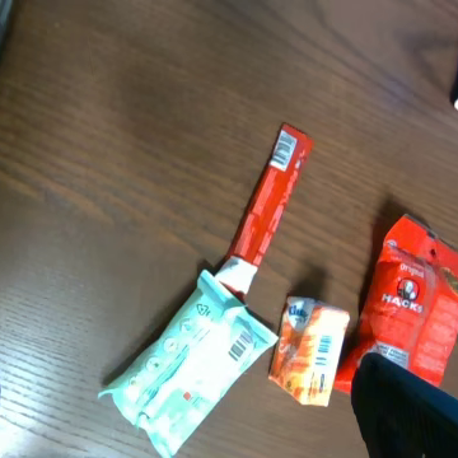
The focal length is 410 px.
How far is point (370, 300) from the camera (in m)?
0.350
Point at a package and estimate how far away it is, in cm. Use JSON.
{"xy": [419, 297], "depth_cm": 33.2}
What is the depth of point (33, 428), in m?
0.327
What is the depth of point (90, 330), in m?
0.333
